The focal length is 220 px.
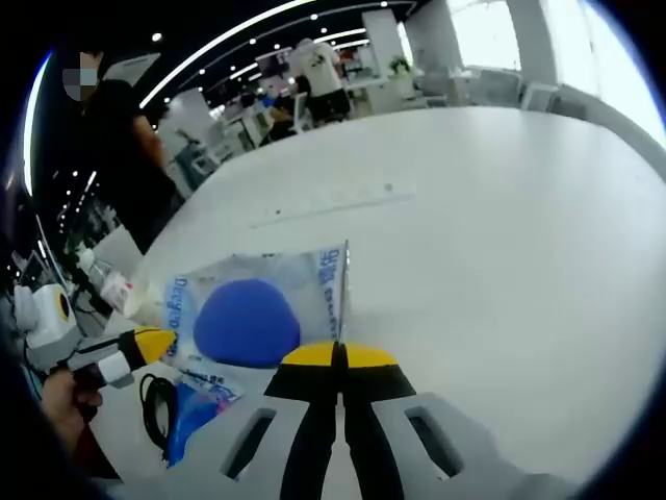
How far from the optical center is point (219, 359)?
145 millimetres

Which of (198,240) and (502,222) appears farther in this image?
(198,240)

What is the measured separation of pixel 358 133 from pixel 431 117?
0.27 meters

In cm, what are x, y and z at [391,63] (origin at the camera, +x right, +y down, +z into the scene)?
(78.7, -264.1, 229.3)

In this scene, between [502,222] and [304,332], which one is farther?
[502,222]

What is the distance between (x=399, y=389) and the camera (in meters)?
0.07

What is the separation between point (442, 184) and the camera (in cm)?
31.2

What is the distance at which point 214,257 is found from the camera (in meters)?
0.35

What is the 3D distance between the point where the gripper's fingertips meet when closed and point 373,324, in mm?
69

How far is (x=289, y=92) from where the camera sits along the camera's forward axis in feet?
6.86

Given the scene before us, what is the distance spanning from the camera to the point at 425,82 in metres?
2.00

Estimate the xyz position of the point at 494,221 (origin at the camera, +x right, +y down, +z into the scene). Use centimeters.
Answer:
(20.2, -3.2, 22.9)

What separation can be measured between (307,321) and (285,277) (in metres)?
0.04

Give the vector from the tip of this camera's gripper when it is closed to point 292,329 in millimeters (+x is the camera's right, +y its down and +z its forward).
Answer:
(-41, 1, 12)

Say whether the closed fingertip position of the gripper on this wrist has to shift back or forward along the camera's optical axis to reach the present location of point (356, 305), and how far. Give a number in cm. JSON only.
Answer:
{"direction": "forward", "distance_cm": 8.3}

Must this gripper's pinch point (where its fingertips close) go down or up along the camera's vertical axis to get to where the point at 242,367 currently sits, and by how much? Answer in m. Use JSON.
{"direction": "down", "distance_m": 0.039}

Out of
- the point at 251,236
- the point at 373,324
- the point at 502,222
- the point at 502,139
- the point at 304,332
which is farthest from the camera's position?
the point at 502,139

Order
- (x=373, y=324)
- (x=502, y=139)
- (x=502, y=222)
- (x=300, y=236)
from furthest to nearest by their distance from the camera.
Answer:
(x=502, y=139) > (x=300, y=236) > (x=502, y=222) > (x=373, y=324)

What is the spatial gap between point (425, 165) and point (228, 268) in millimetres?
364

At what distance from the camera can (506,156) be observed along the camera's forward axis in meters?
0.33

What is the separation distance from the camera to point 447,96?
1.73 metres

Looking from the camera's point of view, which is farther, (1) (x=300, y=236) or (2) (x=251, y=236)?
(2) (x=251, y=236)

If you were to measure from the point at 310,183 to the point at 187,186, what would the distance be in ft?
11.33

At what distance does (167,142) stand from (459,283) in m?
3.92

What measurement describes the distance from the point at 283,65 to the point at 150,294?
10.727 ft

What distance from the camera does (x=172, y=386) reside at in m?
0.17

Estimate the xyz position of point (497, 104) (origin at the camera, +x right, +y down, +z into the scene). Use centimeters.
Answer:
(150.3, -132.3, 132.2)
